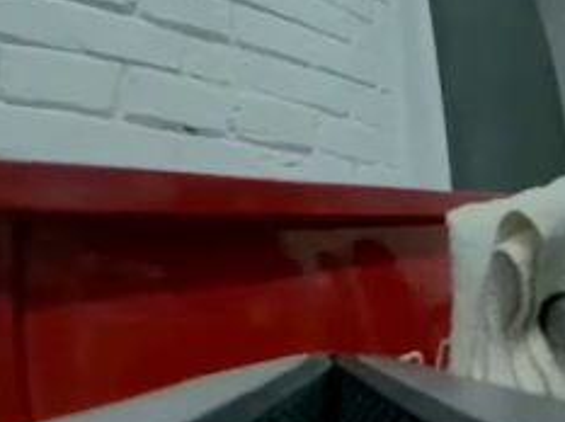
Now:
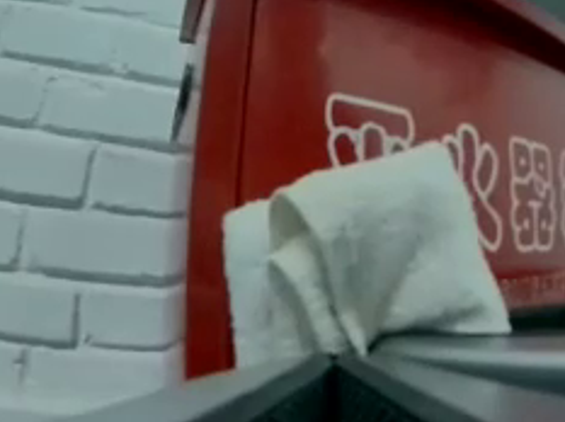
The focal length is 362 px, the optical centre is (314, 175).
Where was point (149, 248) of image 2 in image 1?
hidden
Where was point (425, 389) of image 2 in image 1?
on the gripper
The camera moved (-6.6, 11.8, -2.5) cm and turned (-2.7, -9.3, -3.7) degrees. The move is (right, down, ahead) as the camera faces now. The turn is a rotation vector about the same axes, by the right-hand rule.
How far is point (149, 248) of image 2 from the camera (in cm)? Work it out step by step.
In image 1: hidden, so can't triangulate
Depth ≈ 33.4 cm
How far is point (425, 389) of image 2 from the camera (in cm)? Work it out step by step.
In image 1: it moves with the camera, so can't triangulate
Depth ≈ 8.0 cm
